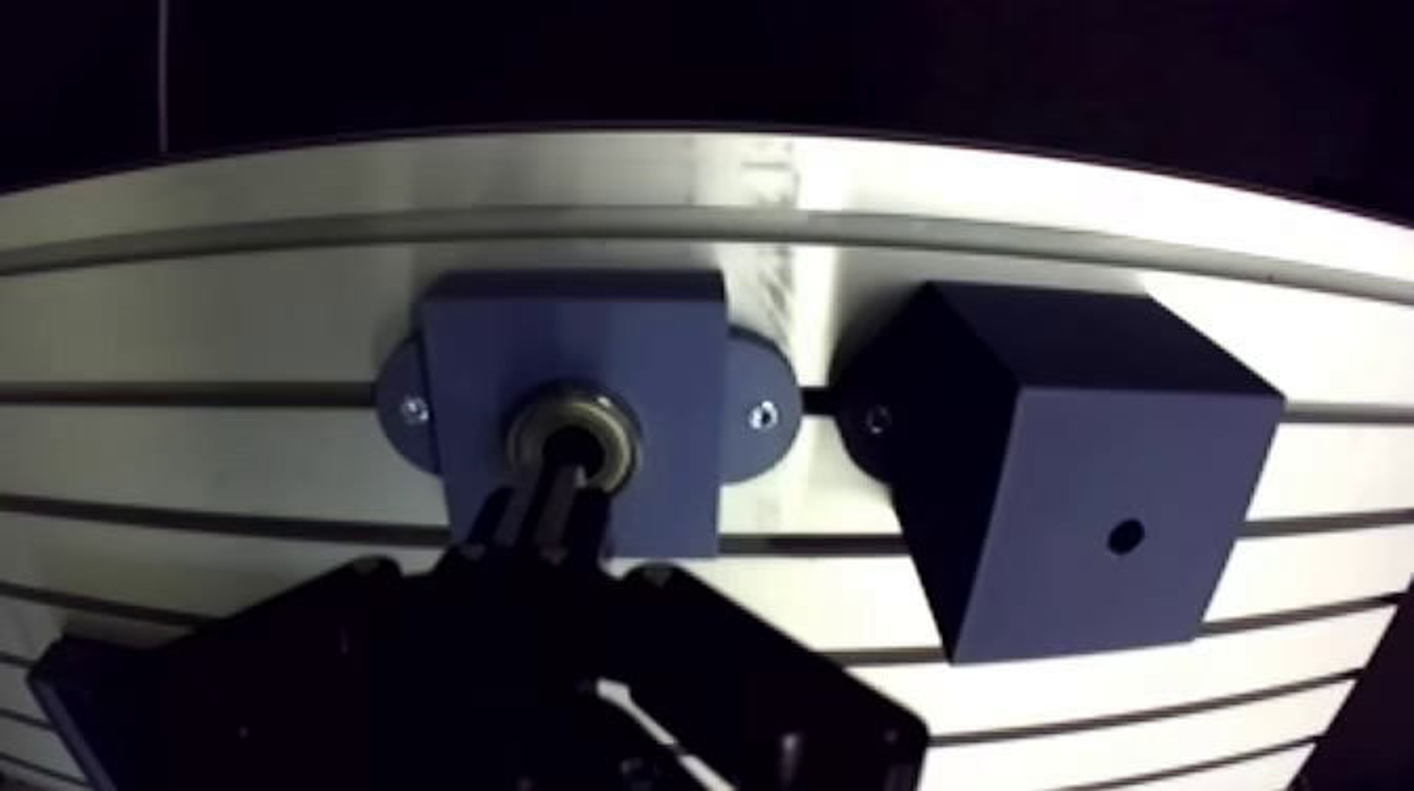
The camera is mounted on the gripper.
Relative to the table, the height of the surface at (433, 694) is 13 cm.
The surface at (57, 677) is 3 cm above the table.
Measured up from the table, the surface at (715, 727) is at 13 cm.
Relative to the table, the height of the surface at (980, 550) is 7 cm.
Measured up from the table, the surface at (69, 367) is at 0 cm.
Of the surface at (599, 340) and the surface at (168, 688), the surface at (168, 688) is higher.
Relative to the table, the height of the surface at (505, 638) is 12 cm.
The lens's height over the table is 20 cm.
